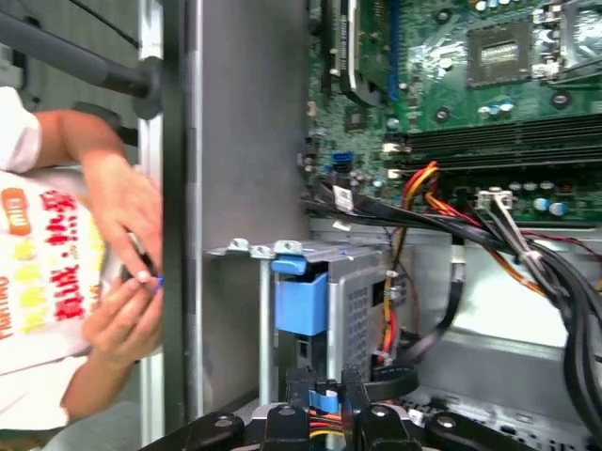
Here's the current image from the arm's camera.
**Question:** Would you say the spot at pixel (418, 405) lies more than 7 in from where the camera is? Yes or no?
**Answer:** yes

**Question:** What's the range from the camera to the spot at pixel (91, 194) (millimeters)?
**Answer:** 477 mm

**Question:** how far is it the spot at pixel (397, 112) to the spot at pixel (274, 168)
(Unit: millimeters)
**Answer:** 110 mm

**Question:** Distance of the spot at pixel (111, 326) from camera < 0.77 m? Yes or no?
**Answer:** yes

